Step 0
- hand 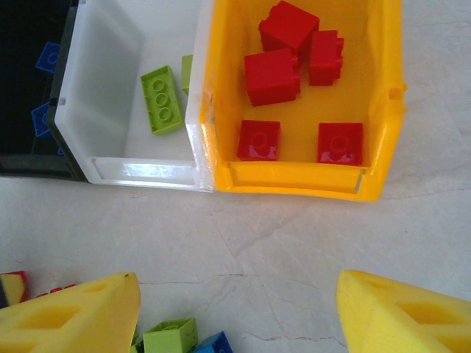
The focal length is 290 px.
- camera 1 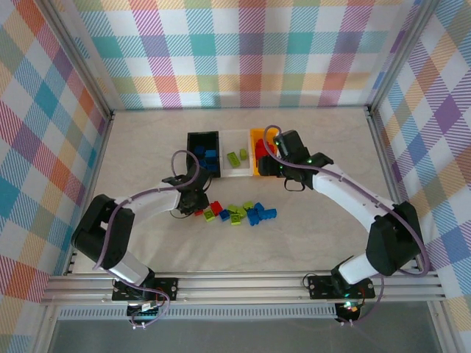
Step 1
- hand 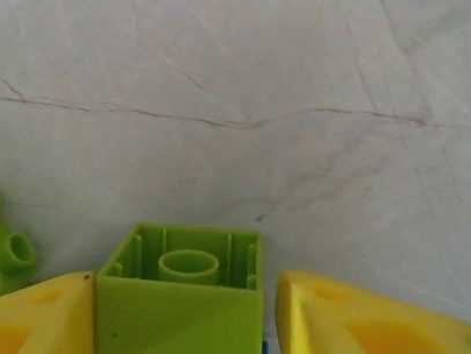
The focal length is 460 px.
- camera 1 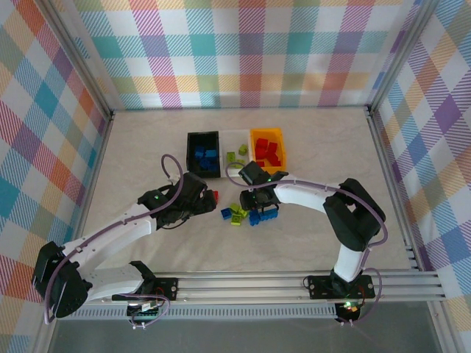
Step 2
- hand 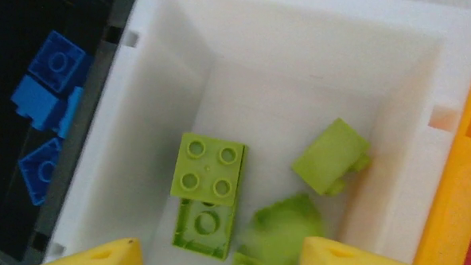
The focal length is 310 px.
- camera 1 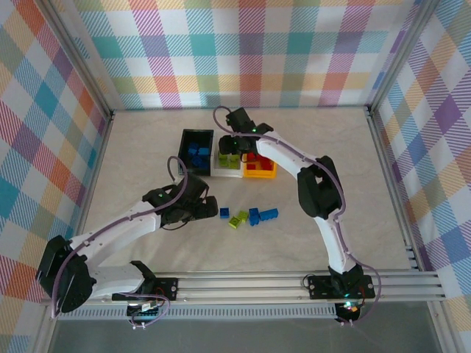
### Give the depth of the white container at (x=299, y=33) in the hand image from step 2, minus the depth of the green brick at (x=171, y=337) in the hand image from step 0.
-9.2 cm

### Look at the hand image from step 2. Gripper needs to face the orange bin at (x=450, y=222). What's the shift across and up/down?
6.6 cm to the right; 1.1 cm up

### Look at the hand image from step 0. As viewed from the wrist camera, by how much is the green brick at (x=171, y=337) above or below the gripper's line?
13.2 cm down

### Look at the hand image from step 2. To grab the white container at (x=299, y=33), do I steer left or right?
right

